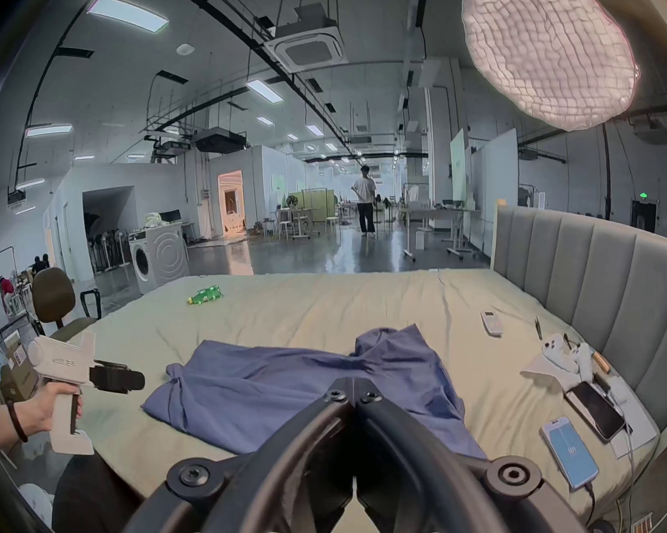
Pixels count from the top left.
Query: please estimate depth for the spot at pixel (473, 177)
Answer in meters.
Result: ~3.482 meters.
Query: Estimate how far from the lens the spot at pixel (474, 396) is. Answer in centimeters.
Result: ~35.3 centimeters.
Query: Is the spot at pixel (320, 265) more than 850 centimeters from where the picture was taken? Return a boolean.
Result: False
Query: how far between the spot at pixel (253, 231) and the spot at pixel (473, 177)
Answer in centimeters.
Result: ~643.3 centimeters.
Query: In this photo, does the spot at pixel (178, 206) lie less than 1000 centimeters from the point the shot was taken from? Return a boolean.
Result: True
